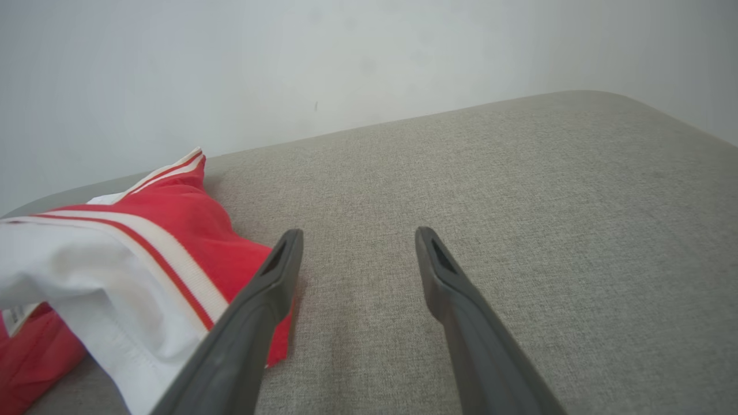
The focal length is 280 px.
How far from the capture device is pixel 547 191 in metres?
0.21

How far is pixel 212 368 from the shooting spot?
57 mm

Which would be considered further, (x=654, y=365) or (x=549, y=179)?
(x=549, y=179)

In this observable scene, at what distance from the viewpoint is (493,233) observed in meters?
0.19

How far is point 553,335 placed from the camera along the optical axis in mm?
139

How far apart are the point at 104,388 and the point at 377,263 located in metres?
0.18

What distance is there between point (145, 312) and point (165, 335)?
0.043ft

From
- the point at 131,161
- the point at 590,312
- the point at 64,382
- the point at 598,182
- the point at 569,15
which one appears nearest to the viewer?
the point at 590,312

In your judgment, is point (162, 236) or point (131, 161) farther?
point (131, 161)

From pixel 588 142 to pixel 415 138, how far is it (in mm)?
164

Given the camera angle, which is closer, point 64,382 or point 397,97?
point 64,382

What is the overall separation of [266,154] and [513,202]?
299mm

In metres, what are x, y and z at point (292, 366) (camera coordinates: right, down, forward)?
(-0.040, 0.085, 0.150)

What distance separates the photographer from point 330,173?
0.28 m

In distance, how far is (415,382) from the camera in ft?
0.45

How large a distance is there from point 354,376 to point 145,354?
0.316 feet

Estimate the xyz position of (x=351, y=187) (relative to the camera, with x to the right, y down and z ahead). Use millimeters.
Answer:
(-15, -18, 257)

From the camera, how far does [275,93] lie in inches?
20.44

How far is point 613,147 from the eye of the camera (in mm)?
247

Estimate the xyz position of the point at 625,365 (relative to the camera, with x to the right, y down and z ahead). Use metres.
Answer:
(0.118, 0.073, 0.125)

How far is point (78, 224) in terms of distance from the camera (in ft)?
0.37

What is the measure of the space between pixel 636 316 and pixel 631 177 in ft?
0.42

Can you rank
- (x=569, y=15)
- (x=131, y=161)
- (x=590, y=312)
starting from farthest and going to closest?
(x=131, y=161) > (x=569, y=15) > (x=590, y=312)
